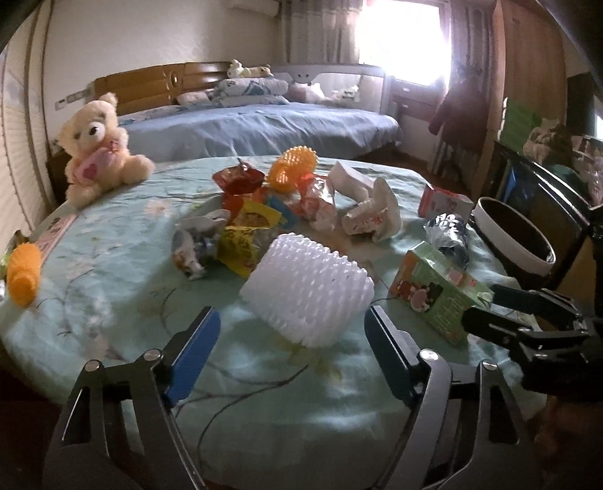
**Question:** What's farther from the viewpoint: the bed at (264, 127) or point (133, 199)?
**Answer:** the bed at (264, 127)

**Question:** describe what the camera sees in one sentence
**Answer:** A bedroom with crumpled wrappers, boxes and a white bumpy object spread on a pale green floral cloth, a teddy bear to the left, and black gripper jaws in the foreground.

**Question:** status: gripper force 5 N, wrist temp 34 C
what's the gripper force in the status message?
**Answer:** The gripper force is 5 N.

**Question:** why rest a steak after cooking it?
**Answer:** Resting lets the juices settle so less runs out when you cut it.

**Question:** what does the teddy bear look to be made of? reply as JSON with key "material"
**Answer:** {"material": "plush fabric"}

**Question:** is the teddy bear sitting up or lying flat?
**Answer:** It's sitting up.

